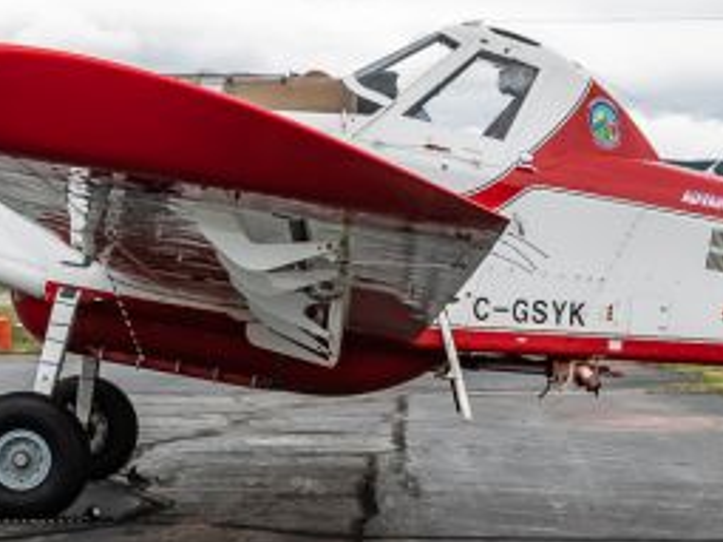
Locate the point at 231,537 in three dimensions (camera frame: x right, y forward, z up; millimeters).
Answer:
(-761, 9492, -1565)

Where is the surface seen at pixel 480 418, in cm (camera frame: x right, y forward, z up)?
(136, 1818, -168)

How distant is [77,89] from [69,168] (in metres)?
0.89

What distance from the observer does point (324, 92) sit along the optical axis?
10.4 metres

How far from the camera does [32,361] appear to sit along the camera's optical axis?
34613mm

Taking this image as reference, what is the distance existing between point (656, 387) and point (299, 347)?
15.0 metres

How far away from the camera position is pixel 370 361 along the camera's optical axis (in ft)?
35.3

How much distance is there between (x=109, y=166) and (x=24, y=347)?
126ft

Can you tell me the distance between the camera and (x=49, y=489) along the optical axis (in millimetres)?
9674

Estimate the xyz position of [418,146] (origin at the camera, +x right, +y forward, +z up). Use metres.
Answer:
(0.37, 10.26, 0.80)

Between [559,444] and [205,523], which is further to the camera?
[559,444]

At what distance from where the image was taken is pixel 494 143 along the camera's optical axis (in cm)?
1044

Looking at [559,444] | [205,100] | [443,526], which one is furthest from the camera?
[559,444]

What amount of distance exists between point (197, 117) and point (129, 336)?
4.30 metres

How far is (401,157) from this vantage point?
10205 millimetres

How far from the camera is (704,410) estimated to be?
19801 millimetres

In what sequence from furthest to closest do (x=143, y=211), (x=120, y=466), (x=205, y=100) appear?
(x=120, y=466) → (x=143, y=211) → (x=205, y=100)

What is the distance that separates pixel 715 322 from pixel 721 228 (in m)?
0.64

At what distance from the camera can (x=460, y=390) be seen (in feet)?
31.6

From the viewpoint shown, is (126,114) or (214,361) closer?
(126,114)

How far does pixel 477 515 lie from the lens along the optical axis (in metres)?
10.5

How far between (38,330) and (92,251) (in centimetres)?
145

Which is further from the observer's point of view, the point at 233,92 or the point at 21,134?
the point at 233,92
